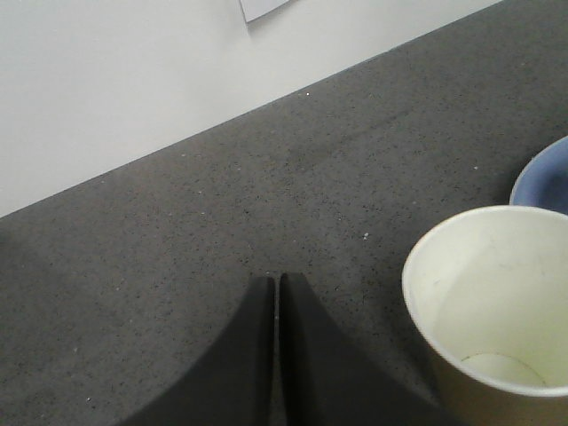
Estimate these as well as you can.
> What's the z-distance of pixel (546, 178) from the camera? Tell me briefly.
In camera coordinates, pixel (546, 178) has a depth of 33.7 centimeters.
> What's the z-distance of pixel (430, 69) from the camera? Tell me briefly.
In camera coordinates, pixel (430, 69) has a depth of 52.8 centimeters.
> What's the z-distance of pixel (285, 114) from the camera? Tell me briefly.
In camera coordinates, pixel (285, 114) has a depth of 55.3 centimeters.
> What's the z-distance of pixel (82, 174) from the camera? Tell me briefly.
In camera coordinates, pixel (82, 174) has a depth of 57.3 centimeters.
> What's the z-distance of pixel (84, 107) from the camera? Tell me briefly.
In camera coordinates, pixel (84, 107) has a depth of 52.0 centimeters.
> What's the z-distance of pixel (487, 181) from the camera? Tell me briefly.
In camera coordinates, pixel (487, 181) has a depth of 38.4 centimeters.
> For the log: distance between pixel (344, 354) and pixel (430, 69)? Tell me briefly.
The distance from pixel (344, 354) to pixel (430, 69) is 51.5 centimeters.
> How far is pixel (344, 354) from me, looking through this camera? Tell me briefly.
Pixel (344, 354) appears at a camera distance of 7.9 centimeters.
